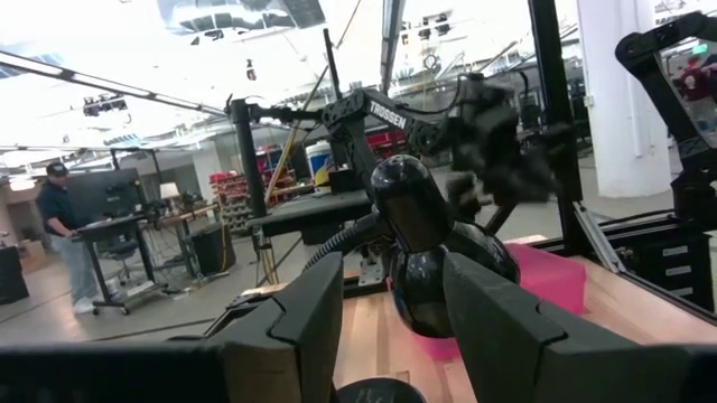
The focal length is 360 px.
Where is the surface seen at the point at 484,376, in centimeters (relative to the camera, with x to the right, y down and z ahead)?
(2.7, 3.8, 7.9)

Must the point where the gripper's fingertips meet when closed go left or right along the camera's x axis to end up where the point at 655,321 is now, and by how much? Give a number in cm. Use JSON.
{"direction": "right", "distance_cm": 30.9}

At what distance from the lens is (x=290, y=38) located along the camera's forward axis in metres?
4.459

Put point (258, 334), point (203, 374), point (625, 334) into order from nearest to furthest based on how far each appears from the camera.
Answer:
point (203, 374)
point (258, 334)
point (625, 334)

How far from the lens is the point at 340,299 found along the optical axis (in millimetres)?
93

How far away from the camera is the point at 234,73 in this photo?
454.3 cm

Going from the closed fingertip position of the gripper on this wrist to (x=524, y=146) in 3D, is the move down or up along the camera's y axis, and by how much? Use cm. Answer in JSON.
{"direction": "up", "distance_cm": 9.2}

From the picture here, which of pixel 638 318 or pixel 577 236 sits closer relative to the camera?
pixel 638 318

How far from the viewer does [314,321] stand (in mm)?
67

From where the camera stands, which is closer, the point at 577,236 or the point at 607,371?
the point at 607,371

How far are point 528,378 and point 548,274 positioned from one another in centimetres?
53.4

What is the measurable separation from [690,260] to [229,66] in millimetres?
4793

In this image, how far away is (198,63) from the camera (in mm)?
4459

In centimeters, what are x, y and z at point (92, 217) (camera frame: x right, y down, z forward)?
(-269.4, 12.6, 359.1)

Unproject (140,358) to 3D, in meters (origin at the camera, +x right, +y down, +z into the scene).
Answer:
(-0.021, 0.015, 0.035)

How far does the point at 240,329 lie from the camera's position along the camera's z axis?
61mm

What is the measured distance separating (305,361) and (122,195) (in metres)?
4.598

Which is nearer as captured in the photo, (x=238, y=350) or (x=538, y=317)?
(x=238, y=350)

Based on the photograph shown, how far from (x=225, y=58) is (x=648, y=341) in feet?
16.313

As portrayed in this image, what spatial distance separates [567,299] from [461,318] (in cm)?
50.9

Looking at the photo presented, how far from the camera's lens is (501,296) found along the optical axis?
75 mm

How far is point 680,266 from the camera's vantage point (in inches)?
31.17

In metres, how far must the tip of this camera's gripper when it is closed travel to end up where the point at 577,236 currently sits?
0.752

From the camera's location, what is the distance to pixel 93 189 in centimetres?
364.1

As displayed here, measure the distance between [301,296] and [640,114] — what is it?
3.829m

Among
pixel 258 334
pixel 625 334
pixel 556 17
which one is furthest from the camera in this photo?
pixel 556 17

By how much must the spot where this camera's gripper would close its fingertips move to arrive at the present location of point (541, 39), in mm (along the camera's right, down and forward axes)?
(318, -321, 546)
